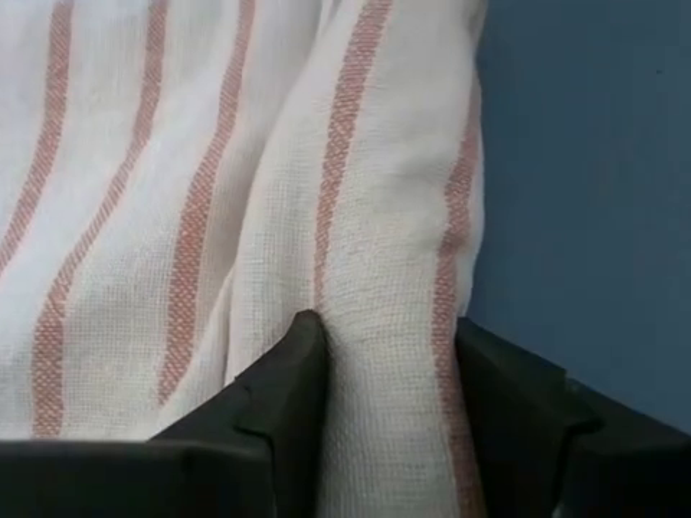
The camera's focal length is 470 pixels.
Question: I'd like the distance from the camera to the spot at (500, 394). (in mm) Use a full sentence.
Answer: Seen from the camera, the spot at (500, 394) lies at a depth of 74 mm.

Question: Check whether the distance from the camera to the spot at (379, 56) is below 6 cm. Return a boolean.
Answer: False

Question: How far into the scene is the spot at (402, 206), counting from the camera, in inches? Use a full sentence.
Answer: The spot at (402, 206) appears at a camera distance of 4.3 in.

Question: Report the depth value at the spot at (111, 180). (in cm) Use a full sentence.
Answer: The camera sees the spot at (111, 180) at a depth of 14.7 cm.

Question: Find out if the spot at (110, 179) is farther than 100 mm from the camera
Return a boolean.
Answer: True

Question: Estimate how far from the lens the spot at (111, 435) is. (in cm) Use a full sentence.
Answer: The camera sees the spot at (111, 435) at a depth of 12.7 cm.

